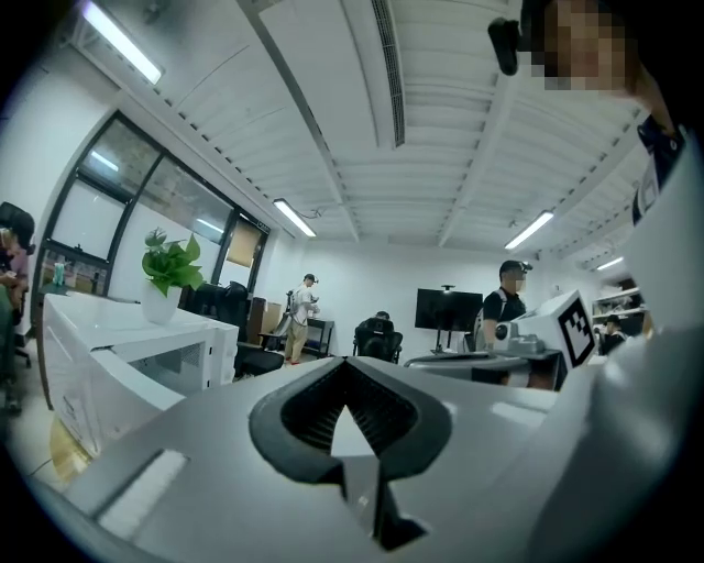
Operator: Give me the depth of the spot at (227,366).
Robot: 0.40 m
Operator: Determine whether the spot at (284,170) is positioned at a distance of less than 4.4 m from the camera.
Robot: yes
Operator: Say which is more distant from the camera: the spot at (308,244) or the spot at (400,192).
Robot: the spot at (308,244)
